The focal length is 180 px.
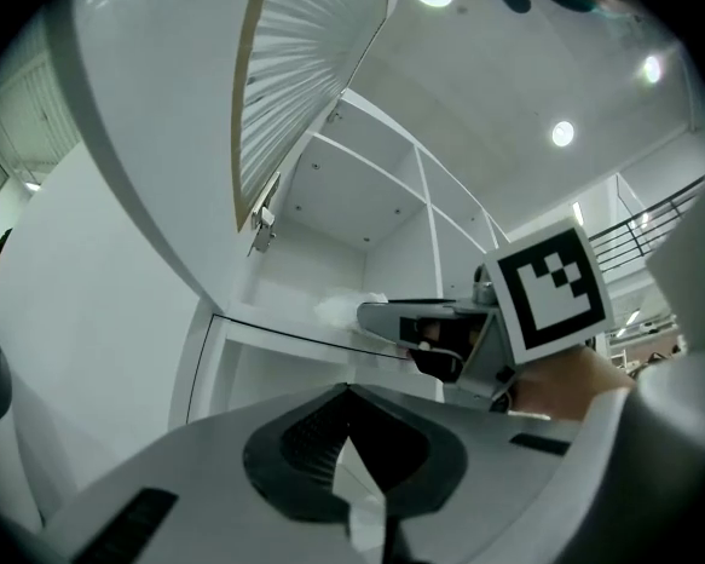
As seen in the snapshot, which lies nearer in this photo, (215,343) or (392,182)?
(215,343)

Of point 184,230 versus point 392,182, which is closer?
point 184,230

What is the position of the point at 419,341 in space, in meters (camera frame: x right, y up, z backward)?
(0.052, -0.047, -0.134)

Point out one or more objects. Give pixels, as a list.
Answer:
- pack (337, 310)

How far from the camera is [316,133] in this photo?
0.923ft

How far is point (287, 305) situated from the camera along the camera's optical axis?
40.3 cm

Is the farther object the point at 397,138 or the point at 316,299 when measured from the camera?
the point at 397,138

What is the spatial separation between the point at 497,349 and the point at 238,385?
0.41 m

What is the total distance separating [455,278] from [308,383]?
0.59 metres

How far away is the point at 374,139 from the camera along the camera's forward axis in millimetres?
531

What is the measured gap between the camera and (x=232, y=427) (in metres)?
0.05

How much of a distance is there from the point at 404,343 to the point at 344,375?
0.33m

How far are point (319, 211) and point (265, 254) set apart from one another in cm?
17.4

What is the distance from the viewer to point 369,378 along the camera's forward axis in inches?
14.10

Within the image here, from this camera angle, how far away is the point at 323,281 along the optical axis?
0.47 metres

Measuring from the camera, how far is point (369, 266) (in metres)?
0.53

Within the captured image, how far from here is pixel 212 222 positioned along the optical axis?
6.8 cm

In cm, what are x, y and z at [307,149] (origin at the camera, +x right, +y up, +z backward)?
(-8.3, 25.4, -30.2)
